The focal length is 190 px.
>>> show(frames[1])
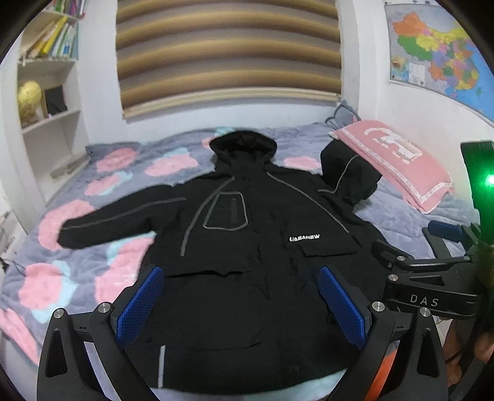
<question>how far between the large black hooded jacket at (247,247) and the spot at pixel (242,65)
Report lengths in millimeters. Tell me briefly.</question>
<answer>About 937 mm.</answer>
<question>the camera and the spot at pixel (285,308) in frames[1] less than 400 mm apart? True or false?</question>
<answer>True</answer>
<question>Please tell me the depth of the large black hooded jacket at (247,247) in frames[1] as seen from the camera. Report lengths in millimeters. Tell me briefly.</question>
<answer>About 325 mm from the camera.</answer>
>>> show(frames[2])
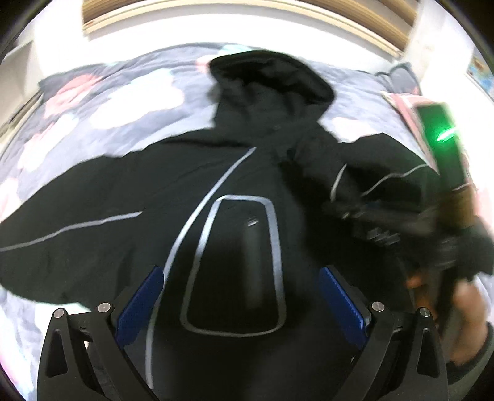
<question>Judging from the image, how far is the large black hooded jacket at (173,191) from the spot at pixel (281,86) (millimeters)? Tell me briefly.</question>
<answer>Roughly 337 mm.</answer>
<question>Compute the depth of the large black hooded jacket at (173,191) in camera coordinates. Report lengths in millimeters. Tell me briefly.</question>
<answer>Estimated at 233 mm.</answer>
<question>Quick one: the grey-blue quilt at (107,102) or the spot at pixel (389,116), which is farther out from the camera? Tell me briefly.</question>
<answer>The spot at pixel (389,116).</answer>
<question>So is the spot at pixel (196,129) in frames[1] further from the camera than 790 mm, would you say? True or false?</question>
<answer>True</answer>
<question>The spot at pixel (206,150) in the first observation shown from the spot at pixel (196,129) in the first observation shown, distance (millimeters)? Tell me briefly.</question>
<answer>I'd say 238 mm.</answer>
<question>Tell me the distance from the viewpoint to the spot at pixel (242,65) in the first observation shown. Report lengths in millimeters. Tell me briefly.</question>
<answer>Approximately 789 mm.</answer>
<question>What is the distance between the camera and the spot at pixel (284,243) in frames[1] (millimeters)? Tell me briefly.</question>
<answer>The depth is 325 mm.</answer>
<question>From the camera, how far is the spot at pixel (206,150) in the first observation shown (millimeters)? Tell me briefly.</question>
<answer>Its depth is about 862 mm.</answer>
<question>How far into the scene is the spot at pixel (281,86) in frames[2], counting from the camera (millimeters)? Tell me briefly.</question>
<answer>About 362 mm.</answer>
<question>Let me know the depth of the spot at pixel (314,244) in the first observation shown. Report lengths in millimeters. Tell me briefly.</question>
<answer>316 mm.</answer>
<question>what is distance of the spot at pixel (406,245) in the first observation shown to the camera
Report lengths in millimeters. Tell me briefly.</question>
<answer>Approximately 376 mm.</answer>
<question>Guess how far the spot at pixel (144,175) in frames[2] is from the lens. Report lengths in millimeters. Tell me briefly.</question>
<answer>About 244 mm.</answer>
